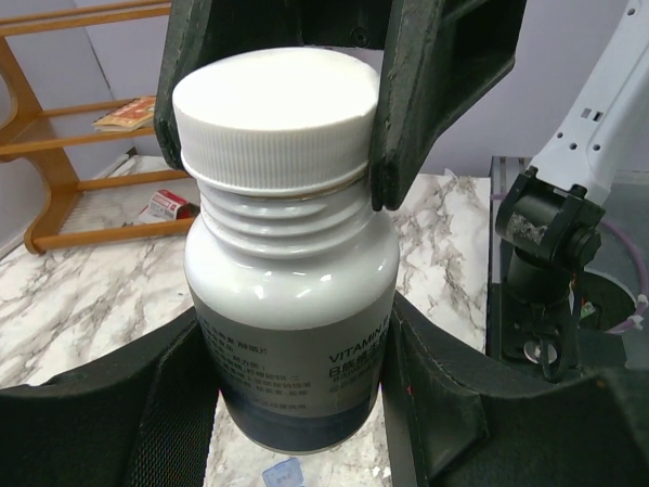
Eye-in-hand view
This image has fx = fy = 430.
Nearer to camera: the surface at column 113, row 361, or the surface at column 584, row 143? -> surface at column 113, row 361
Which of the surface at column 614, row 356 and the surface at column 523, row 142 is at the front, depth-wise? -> surface at column 614, row 356
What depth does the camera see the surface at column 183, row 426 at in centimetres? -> 9.6
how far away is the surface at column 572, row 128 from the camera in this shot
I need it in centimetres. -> 37.9
